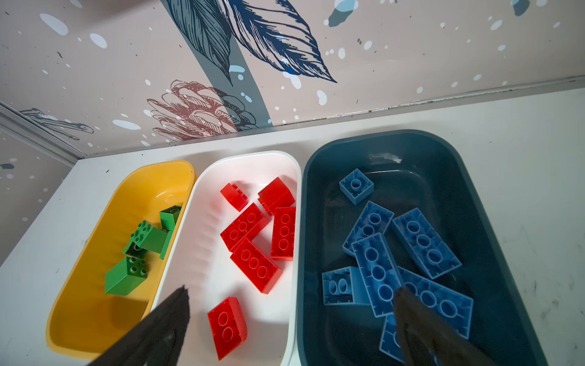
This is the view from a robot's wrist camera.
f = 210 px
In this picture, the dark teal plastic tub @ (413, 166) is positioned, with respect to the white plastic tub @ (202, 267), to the right.
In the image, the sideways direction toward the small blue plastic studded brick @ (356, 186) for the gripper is right.
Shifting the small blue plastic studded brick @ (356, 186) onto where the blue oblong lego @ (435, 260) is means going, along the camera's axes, 0.059 meters to the right, 0.069 meters down and 0.070 meters back.
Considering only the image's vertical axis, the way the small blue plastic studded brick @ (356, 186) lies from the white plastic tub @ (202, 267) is up.
